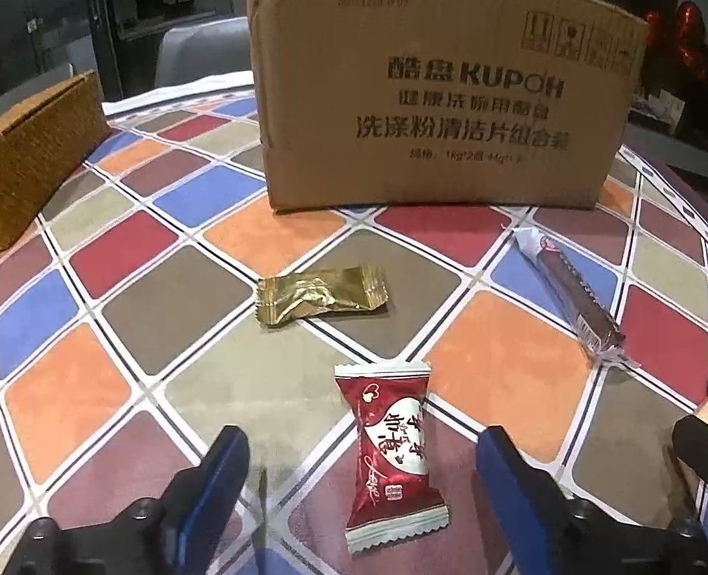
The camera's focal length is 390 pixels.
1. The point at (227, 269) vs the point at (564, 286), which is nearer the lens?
point at (564, 286)
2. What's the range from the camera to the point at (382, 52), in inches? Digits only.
7
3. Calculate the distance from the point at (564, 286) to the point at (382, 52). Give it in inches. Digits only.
6
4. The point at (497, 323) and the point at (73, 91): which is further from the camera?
point at (73, 91)
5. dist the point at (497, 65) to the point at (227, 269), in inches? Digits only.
7
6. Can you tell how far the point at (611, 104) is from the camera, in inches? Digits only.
7
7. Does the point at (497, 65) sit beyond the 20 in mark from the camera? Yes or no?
No
